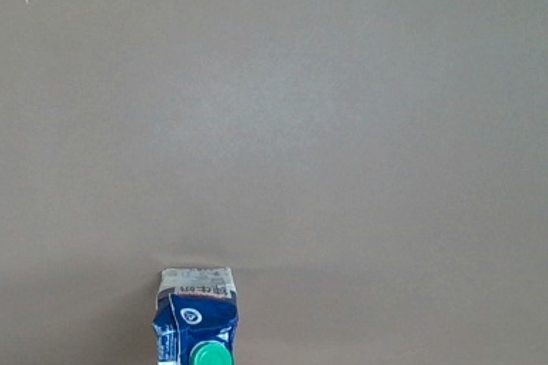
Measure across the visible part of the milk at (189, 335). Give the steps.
Actual size ≈ 6.1 cm
Endpoints: (156, 335), (234, 335)
Apparent size = 234 - 156 = 78 px
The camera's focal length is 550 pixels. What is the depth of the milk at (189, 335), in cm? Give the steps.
Depth = focal length * actual size / apparent size = 550 * 6.1 / 78 = 43.0 cm
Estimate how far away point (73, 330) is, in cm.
62.0
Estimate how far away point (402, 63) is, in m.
0.57
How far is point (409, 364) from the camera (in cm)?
62.7
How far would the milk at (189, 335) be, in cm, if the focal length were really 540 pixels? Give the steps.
Depth = focal length * actual size / apparent size = 540 * 6.1 / 78 = 42.2 cm
